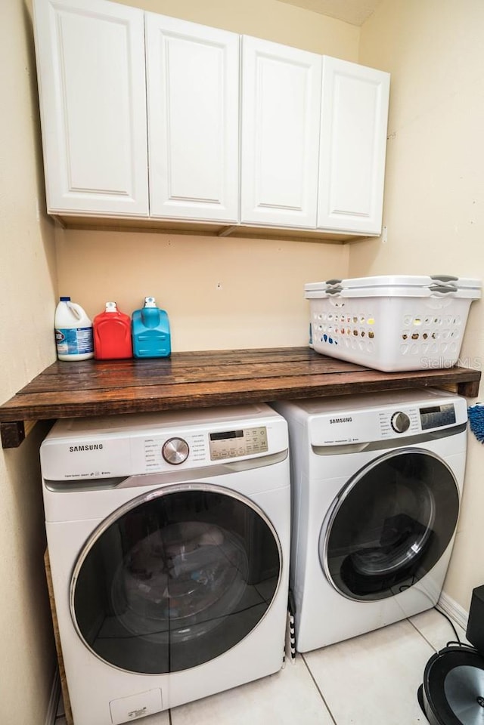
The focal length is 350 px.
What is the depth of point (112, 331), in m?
1.521
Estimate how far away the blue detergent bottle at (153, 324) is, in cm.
157.6
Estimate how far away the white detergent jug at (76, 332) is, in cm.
145.1
